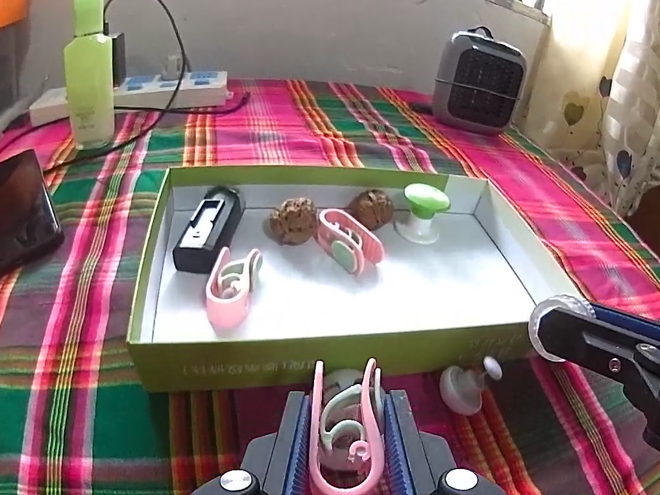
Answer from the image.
Prompt: If the pink clip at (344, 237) rolls and bumps the green bottle at (87, 55), does the green bottle at (87, 55) get pushed left or right as the camera sees it?
Response: Left

Prompt: From the viewpoint of someone looking back toward the camera, is the green bottle at (87, 55) on their left or right?
Response: Right

Prompt: If your eyes travel up the frame, which of the pink clip or the green bottle at (87, 55) is the final one they meet?
Response: The green bottle

